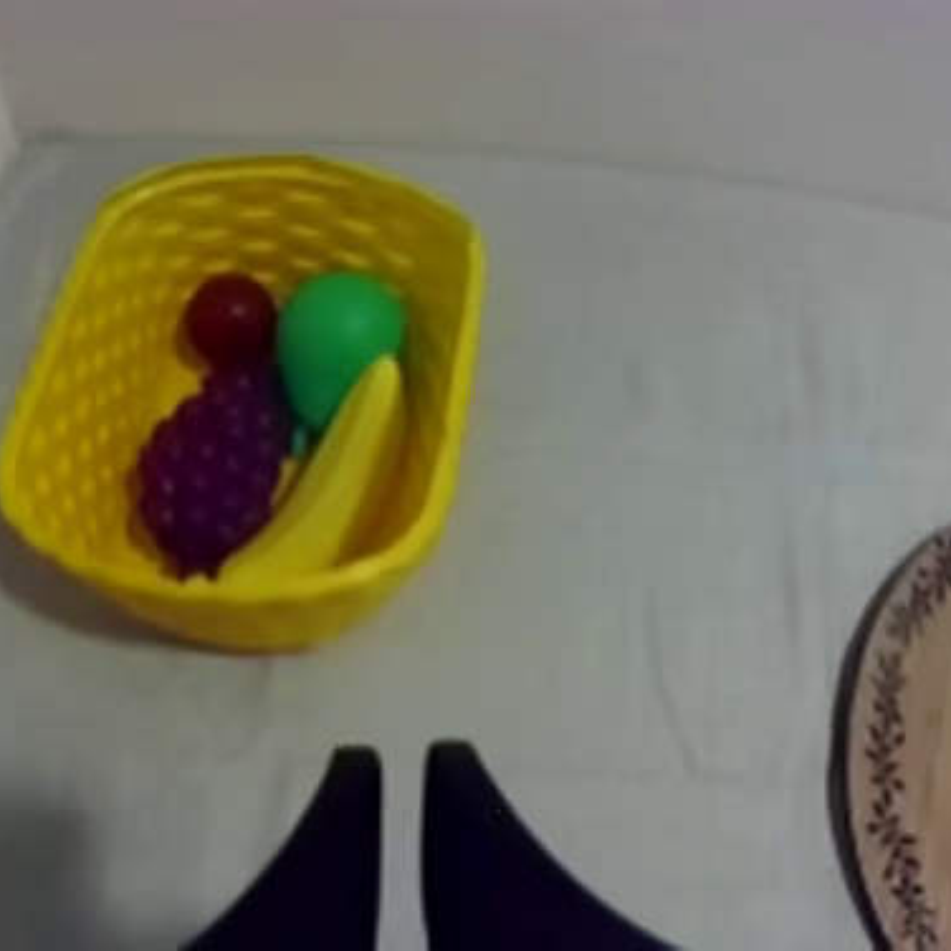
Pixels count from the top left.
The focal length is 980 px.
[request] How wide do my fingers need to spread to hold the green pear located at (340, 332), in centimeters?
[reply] It's about 7.2 centimeters across.
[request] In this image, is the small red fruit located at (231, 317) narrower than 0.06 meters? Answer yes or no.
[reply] Yes
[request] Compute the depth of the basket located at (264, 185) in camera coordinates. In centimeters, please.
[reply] The depth is 46.6 centimeters.
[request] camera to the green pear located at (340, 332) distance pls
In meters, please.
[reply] Roughly 0.460 meters from the viewpoint.
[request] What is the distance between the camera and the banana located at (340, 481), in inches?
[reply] 17.4 inches or so.
